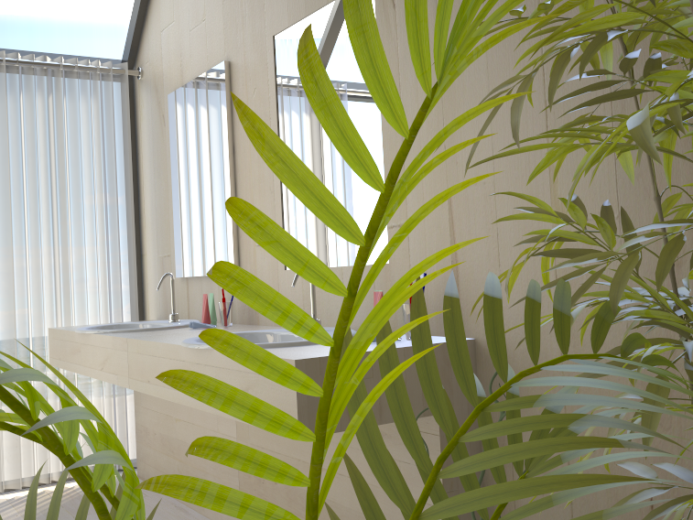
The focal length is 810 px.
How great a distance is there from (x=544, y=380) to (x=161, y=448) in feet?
11.1

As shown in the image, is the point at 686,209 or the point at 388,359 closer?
the point at 388,359

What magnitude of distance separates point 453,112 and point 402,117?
70.7 inches

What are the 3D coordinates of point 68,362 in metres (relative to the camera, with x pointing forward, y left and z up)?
(3.54, 1.21, -0.44)

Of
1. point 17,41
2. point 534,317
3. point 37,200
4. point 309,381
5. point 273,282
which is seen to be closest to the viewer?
point 309,381

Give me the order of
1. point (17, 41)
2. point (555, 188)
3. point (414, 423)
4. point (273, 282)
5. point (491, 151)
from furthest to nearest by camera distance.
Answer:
1. point (17, 41)
2. point (273, 282)
3. point (491, 151)
4. point (555, 188)
5. point (414, 423)

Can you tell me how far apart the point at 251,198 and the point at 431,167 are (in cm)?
271

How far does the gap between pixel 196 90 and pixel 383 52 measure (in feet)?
10.9

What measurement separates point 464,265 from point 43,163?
8.55ft

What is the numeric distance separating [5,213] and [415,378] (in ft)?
8.57

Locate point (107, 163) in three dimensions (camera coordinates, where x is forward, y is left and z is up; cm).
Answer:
(413, 122, 49)

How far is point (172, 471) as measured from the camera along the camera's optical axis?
11.9ft

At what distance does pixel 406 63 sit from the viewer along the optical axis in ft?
7.54

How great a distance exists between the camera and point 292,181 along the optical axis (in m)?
0.35

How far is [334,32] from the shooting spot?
262 cm

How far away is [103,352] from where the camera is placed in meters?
3.07

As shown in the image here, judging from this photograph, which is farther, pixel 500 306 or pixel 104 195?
pixel 104 195

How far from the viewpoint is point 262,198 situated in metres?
3.08

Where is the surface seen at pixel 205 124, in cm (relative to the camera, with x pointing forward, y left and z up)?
(346, 60, 58)

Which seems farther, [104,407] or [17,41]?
[17,41]

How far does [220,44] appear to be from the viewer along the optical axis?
3.36 meters

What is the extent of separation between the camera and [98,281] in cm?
404

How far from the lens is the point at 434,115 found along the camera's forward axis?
220cm
